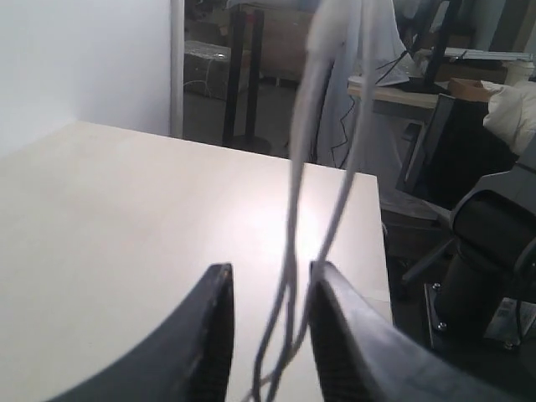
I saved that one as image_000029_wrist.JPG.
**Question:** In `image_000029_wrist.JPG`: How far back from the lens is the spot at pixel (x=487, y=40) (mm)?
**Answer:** 3263 millimetres

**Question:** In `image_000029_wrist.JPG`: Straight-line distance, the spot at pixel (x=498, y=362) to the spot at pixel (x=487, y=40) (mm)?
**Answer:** 3437 millimetres

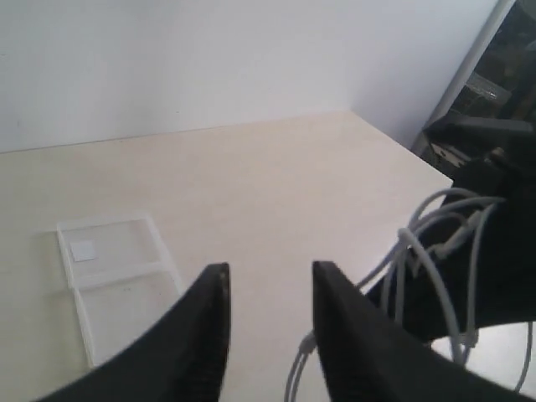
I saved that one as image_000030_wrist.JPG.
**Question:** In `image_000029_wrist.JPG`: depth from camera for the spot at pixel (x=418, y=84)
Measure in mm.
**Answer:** 1736 millimetres

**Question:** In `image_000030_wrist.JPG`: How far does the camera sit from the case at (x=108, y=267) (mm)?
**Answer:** 486 millimetres

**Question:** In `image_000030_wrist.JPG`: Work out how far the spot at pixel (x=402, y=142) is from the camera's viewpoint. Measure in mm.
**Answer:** 1493 millimetres

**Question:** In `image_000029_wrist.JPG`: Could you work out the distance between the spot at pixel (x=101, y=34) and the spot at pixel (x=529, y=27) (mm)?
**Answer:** 2954 millimetres

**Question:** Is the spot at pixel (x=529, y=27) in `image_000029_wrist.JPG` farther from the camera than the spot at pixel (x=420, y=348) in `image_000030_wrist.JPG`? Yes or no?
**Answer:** yes

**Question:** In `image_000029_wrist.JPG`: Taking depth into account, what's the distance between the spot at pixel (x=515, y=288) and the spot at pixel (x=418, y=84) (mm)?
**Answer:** 1454 millimetres

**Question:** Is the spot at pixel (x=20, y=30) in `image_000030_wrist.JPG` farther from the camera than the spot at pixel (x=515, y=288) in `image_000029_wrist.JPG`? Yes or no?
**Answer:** yes

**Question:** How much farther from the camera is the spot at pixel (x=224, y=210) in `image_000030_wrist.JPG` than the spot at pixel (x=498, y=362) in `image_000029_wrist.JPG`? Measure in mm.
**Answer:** 181 millimetres

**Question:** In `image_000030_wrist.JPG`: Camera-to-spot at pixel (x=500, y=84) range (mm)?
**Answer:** 3232 millimetres

